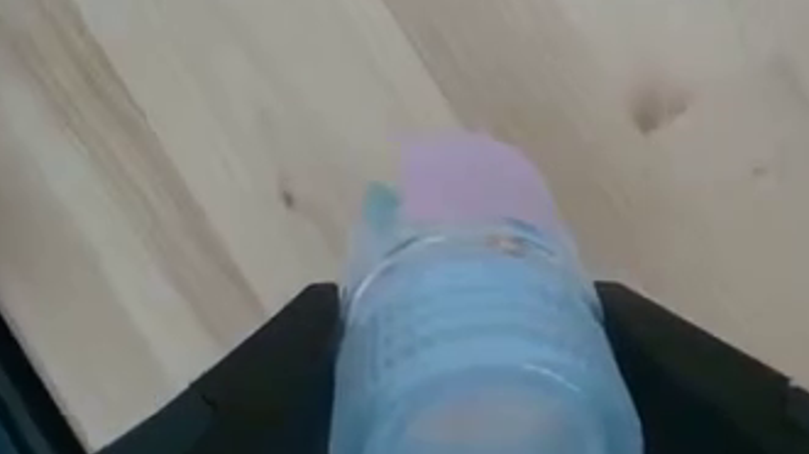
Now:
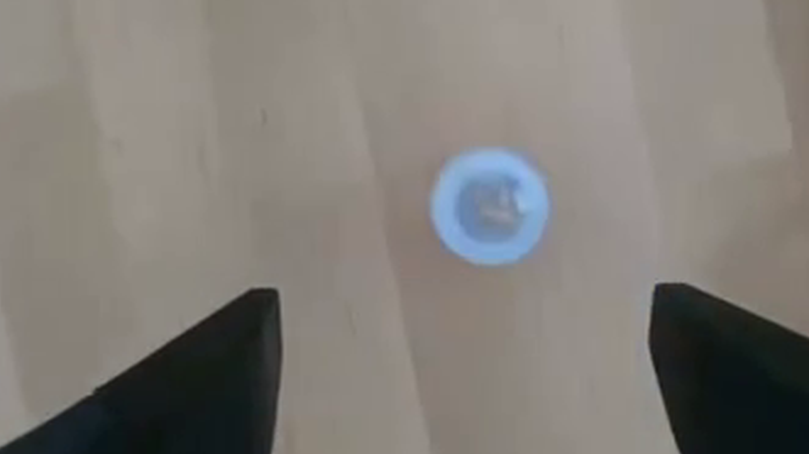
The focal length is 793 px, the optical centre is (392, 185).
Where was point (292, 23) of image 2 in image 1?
out of view
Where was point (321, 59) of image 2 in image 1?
out of view
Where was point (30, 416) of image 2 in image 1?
[502, 180]
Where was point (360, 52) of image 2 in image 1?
out of view
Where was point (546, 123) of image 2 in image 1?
out of view
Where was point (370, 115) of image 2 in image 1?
out of view
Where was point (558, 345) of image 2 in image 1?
out of view
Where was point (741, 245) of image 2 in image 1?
out of view
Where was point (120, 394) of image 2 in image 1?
on the gripper
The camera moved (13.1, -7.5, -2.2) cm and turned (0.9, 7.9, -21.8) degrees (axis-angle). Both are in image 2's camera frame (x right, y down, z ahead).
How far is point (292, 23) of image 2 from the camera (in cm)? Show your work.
In image 1: out of view, so can't triangulate
Depth by eye ≈ 27.8 cm
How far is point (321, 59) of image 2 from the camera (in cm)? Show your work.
In image 1: out of view, so can't triangulate
Depth by eye ≈ 27.7 cm
